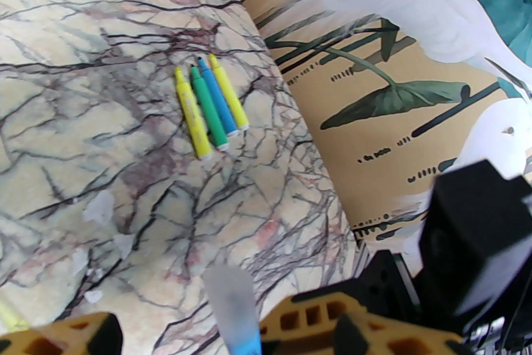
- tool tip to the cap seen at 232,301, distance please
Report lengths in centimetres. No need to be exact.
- 1 cm
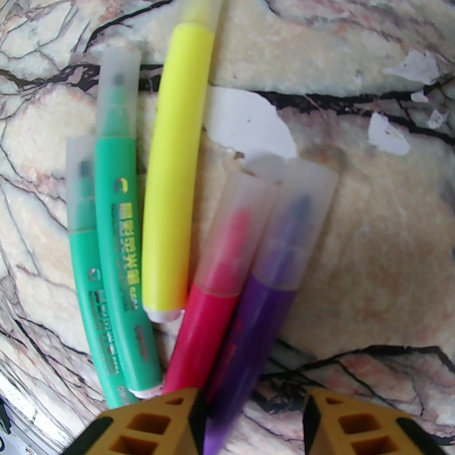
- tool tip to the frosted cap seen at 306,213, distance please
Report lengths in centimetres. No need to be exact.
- 6 cm
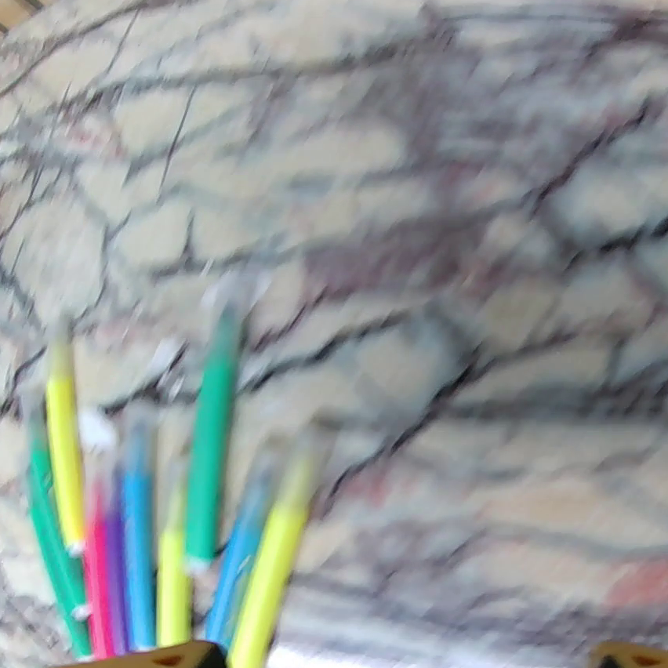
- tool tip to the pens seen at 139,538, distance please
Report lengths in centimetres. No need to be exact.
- 19 cm
